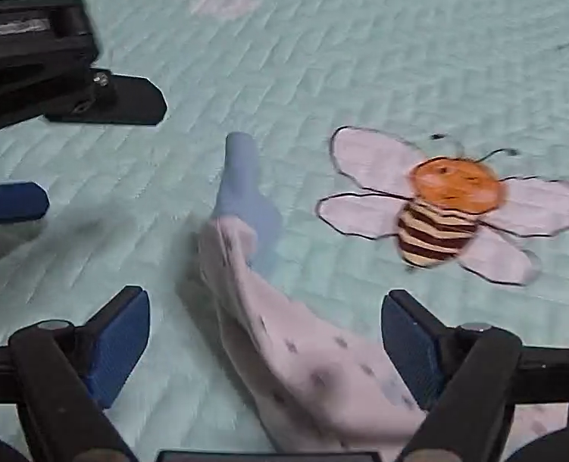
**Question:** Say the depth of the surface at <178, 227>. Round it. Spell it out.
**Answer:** Eleven inches.

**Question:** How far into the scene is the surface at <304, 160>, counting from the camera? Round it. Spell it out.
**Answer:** Twelve inches.

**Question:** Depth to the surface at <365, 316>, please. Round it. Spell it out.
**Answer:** Ten inches.

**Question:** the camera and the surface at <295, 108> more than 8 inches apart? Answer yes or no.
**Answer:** Yes.

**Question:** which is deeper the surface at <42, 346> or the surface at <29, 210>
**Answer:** The surface at <29, 210>.

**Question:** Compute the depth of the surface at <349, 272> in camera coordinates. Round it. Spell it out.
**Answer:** Ten inches.

